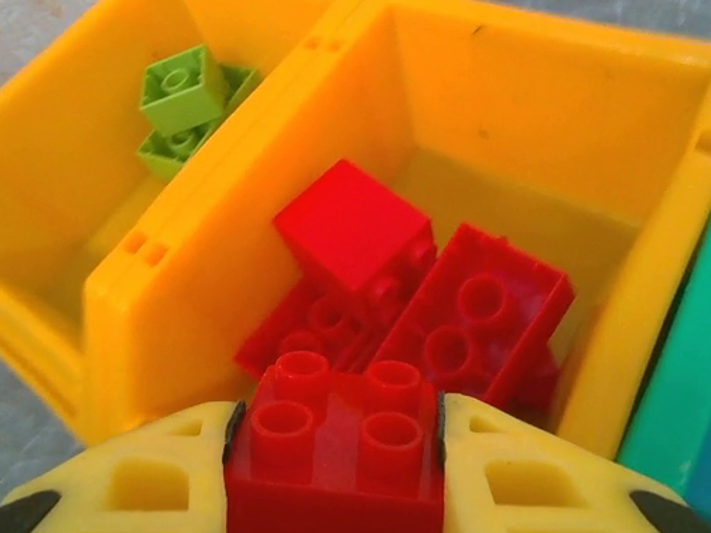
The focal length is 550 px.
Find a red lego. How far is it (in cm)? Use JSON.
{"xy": [332, 472], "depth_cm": 7.2}
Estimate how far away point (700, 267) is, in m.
0.114
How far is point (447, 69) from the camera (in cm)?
19.6
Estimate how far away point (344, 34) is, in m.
0.184
